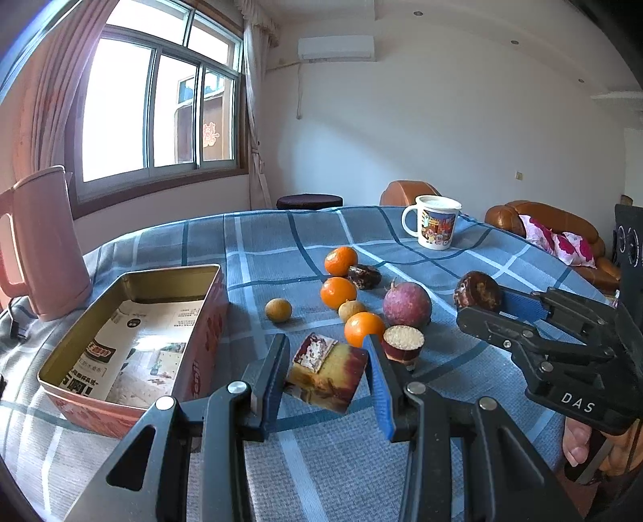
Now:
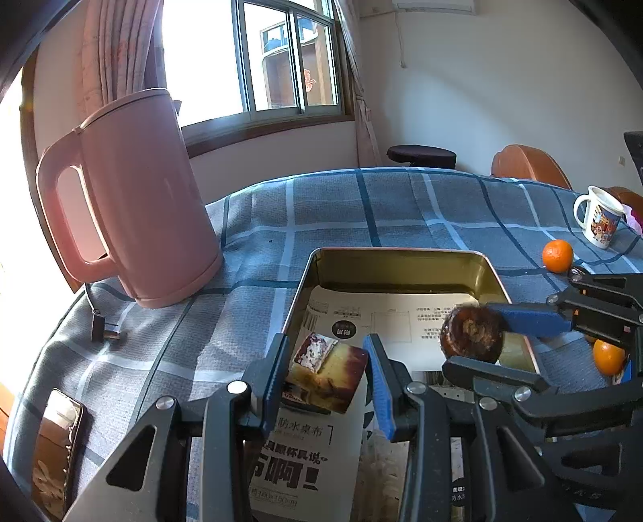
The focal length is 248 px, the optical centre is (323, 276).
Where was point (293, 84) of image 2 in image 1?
[192, 139]
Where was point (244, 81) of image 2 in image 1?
[147, 137]
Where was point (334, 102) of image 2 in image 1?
[230, 157]
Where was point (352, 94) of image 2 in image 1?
[248, 147]
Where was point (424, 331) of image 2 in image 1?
[178, 322]
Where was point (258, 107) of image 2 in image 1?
[157, 164]
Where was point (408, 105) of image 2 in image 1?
[300, 156]
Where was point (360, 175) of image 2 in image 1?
[187, 224]
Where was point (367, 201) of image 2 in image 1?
[185, 243]
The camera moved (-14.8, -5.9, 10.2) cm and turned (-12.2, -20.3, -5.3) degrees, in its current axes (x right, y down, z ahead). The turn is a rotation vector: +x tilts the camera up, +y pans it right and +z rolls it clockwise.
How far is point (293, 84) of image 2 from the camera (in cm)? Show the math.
Same point in image 1: (192, 139)
Lens distortion: too large to triangulate
Estimated depth ≈ 137.0 cm
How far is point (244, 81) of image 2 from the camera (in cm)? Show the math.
Same point in image 1: (147, 137)
Lens distortion: too large to triangulate
Estimated depth ≈ 100.2 cm
